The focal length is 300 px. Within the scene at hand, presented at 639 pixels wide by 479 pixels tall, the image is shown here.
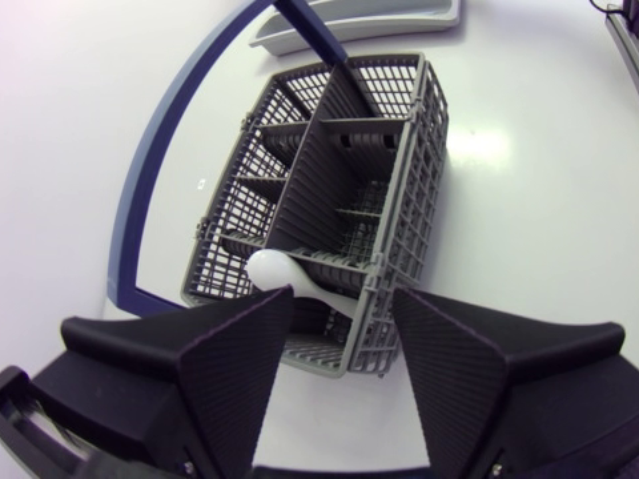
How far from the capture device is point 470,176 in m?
0.25

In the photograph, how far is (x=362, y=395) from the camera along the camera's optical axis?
24.3 cm

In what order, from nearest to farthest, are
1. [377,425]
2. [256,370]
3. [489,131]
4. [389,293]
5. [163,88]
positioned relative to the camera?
[256,370], [389,293], [377,425], [489,131], [163,88]

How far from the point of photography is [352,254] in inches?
10.16

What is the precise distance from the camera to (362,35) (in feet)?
1.23

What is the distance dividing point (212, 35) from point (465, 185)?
238mm

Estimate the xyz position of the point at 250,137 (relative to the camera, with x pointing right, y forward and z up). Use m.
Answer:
(-0.061, 0.248, 0.088)

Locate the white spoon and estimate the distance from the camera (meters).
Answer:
(281, 272), 0.184 meters

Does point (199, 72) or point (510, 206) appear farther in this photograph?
point (510, 206)

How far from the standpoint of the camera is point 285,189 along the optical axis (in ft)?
0.64

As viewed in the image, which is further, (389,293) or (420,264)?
(420,264)

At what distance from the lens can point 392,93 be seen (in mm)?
230

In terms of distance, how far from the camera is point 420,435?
20.6 cm

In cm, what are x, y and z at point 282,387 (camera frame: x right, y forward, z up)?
(-4.0, 28.3, -15.3)

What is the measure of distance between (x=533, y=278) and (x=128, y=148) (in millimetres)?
759

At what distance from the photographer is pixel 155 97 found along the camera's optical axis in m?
0.60

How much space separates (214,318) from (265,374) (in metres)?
0.03

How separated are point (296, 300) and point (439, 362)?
169mm
